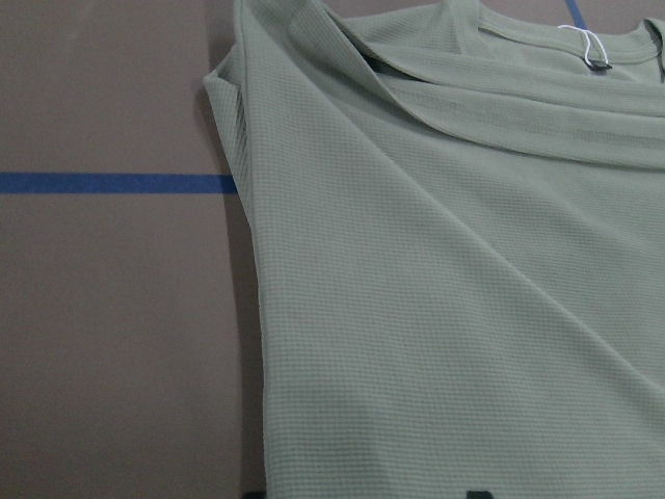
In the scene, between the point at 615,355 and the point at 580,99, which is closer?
the point at 615,355

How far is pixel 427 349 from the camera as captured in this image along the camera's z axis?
218 millimetres

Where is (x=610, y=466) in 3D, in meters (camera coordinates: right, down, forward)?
(0.129, 0.099, 0.223)

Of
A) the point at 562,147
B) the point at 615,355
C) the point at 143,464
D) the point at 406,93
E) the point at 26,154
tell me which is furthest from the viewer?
the point at 562,147

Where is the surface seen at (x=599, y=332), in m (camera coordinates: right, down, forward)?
(0.138, 0.041, 0.251)

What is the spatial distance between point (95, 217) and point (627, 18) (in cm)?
41.3

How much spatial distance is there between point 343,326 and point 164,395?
7.8 centimetres

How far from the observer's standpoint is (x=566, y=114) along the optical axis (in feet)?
1.000

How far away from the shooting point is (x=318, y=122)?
0.247 m

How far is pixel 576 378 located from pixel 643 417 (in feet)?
0.132

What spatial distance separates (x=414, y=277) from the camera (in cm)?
23.0

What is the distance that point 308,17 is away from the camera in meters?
0.264

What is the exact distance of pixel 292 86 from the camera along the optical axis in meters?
0.252

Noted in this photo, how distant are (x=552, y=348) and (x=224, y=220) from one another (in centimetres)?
17.0

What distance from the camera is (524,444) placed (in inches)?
8.41

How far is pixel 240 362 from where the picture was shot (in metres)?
0.204

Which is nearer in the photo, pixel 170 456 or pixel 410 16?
pixel 170 456

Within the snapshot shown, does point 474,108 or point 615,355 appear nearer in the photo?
point 615,355

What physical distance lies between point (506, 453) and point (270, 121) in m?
0.189

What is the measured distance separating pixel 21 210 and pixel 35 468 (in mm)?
103

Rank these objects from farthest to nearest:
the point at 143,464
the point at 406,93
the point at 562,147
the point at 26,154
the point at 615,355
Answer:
the point at 562,147, the point at 406,93, the point at 615,355, the point at 26,154, the point at 143,464

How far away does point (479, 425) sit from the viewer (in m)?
0.211

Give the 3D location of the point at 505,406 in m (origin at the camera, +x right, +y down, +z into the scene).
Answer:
(0.077, 0.069, 0.216)
